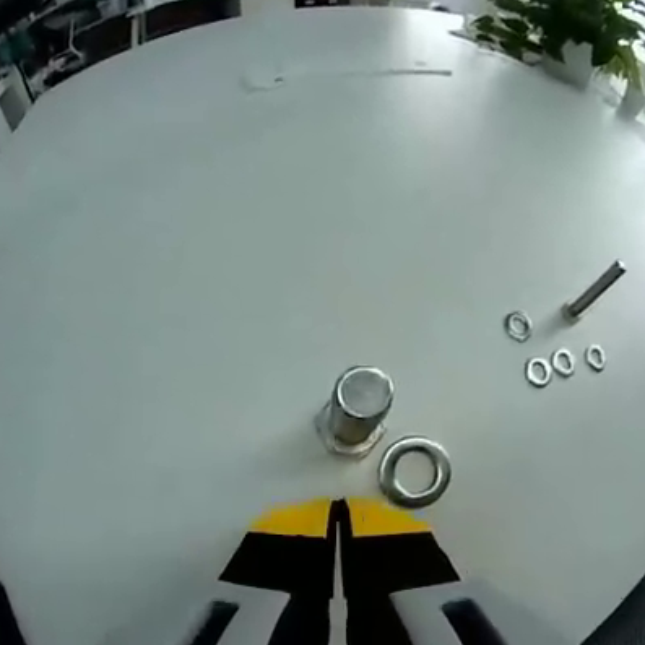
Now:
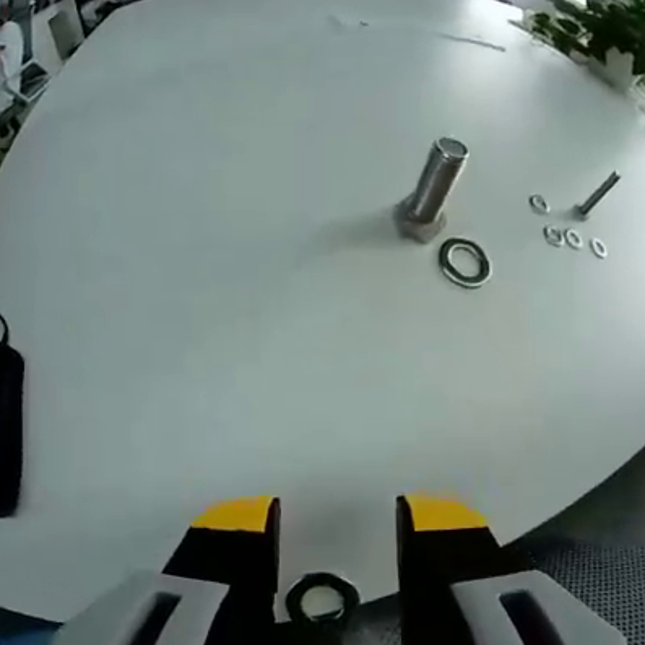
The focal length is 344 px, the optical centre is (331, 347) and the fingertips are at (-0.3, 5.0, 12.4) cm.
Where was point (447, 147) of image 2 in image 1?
[350, 399]
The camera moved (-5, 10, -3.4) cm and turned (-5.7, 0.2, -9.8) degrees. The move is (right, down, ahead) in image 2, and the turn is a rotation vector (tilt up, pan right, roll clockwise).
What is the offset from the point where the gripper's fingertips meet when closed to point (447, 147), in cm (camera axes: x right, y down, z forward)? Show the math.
In image 1: (350, 399)
Lens distortion: too large to triangulate
Depth ≈ 13.7 cm
Right of the camera ≈ 5.5 cm
Down from the camera ≈ -9.6 cm
Offset = (right, down, depth) - fingertips = (5.5, -9.6, 13.7) - (-0.3, 5.0, 12.4) = (5.8, -14.6, 1.3) cm
Would closing now pinch that exact spot? no
